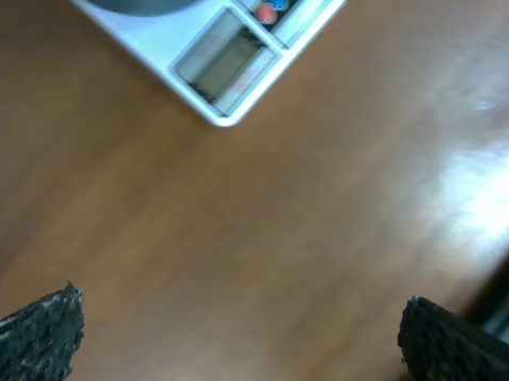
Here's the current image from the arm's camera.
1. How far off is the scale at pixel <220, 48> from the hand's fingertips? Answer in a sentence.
That's about 225 mm.
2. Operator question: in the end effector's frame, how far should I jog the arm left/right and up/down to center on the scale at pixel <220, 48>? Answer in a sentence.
It's 21 mm to the left and 55 mm up.
